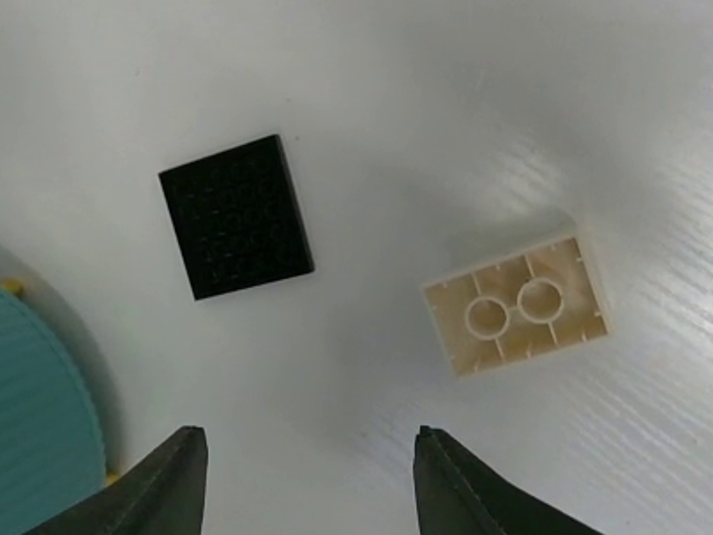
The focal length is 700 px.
Query: How far forward until the jaws are level with the flat black square plate located at column 237, row 218? (in cm) Number only.
Result: 11.2
Query: The flat black square plate located at column 237, row 218 on the left side of the tool?
Result: Yes.
